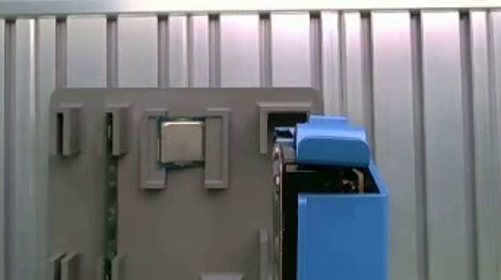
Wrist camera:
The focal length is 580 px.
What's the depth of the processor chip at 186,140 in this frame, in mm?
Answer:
The depth is 427 mm.
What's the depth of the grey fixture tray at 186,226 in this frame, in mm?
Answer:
The depth is 432 mm.
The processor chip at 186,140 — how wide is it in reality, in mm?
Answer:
About 32 mm, judging by the image.
